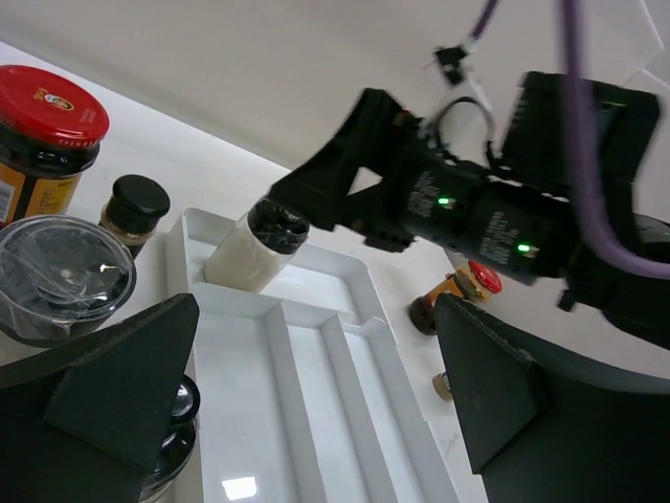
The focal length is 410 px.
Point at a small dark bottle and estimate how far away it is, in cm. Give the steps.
Pixel: (138, 203)
Edge pixels: (112, 194), (155, 227)
Size in pixels = sqrt((155 - 112)^2 + (227 - 194)^2) = 54 px
Physical size: about 3.7 cm
Distance from the camera = focal length * physical size / size in pixels = 410 * 3.7 / 54 = 28.1 cm
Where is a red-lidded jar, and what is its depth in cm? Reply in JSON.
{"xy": [54, 125], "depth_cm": 24.1}
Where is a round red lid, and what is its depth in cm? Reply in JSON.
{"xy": [43, 105], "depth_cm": 24.4}
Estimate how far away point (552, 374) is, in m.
0.07
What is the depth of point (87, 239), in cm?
21.0
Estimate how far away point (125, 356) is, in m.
0.10
